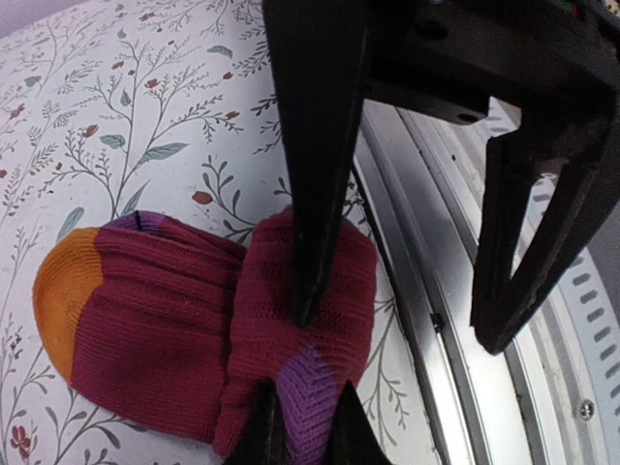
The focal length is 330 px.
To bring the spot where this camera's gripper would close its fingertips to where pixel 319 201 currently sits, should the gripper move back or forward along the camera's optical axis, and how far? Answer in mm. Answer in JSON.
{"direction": "back", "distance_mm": 27}

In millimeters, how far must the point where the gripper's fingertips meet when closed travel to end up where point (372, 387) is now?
35

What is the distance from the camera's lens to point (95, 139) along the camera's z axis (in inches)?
6.96

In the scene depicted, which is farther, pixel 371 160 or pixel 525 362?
pixel 371 160

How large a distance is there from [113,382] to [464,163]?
0.201 m

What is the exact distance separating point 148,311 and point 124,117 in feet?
0.473

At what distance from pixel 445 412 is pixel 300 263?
9.5 centimetres

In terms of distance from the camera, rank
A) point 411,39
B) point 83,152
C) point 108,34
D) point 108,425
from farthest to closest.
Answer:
point 108,34 > point 83,152 > point 108,425 > point 411,39

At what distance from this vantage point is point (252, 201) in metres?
0.156

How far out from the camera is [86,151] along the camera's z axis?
0.172m

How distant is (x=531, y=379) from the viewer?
0.114 meters

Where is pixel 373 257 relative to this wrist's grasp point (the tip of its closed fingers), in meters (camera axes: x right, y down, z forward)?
(0.022, -0.042, 0.016)

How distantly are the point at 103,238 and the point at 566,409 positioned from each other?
218 mm

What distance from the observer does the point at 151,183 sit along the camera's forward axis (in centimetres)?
16.0

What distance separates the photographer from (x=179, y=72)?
210mm

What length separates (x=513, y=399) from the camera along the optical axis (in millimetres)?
111

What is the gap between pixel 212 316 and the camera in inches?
4.43

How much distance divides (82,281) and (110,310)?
0.023 m

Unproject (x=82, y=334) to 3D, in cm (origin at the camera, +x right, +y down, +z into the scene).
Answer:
(-8.5, 4.0, 10.1)

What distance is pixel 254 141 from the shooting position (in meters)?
0.175

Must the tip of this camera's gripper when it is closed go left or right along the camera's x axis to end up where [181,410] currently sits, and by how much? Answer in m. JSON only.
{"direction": "left", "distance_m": 0.044}

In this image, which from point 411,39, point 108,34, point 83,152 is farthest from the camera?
point 108,34

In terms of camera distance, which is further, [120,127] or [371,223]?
[120,127]

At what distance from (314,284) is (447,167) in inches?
5.13

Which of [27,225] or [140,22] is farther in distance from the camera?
[140,22]

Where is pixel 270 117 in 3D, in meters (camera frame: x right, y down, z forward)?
(-0.021, -0.064, 0.185)

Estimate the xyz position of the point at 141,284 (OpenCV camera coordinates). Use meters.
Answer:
(-0.061, 0.021, 0.110)
